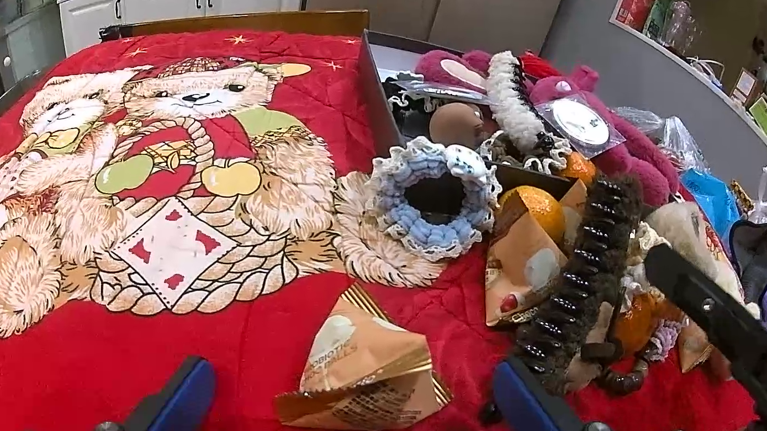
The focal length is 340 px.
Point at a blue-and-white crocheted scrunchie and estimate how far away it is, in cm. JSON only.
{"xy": [422, 159], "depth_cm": 14.1}
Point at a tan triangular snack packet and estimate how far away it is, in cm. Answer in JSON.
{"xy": [366, 378], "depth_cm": 8.4}
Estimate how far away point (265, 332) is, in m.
0.123
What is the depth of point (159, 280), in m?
0.126
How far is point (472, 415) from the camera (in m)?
0.115
